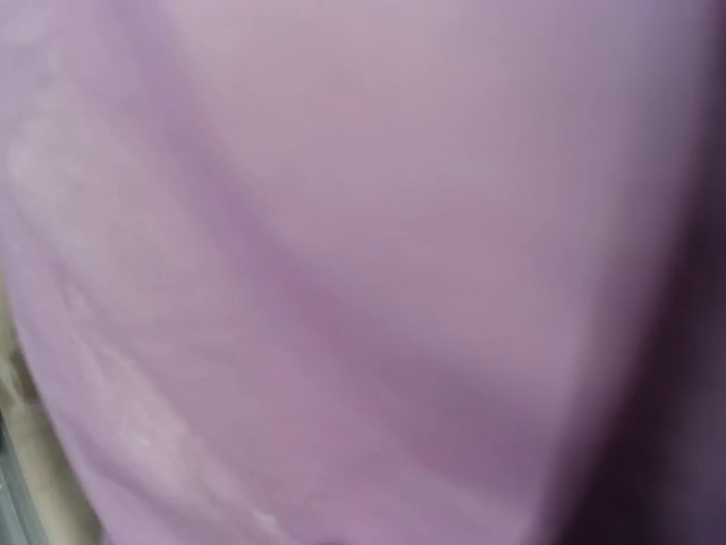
From the lens, pixel (17, 402) is about 400 millimeters away.
The range from the camera to pixel (89, 527) is 286 millimeters.
From the viewpoint of this photo, pixel (81, 521) is 296 millimeters away.
Straight-line distance, pixel (89, 527) to pixel (81, 521): 14 millimeters.
